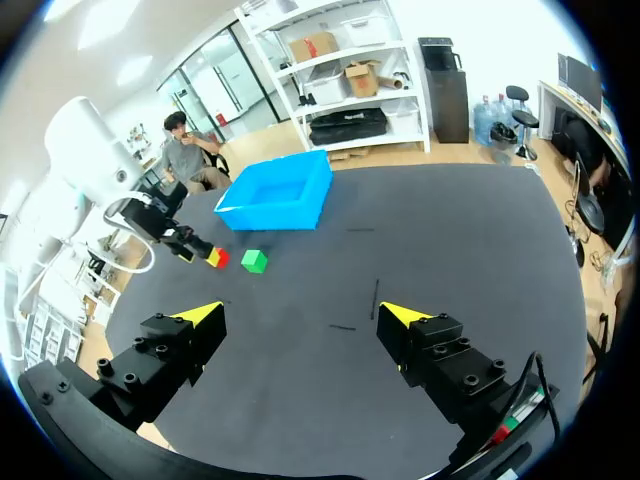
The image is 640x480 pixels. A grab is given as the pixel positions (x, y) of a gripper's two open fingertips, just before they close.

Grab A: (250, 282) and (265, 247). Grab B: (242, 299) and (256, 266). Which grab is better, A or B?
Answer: A

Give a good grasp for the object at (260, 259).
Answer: [[248, 280], [264, 249]]

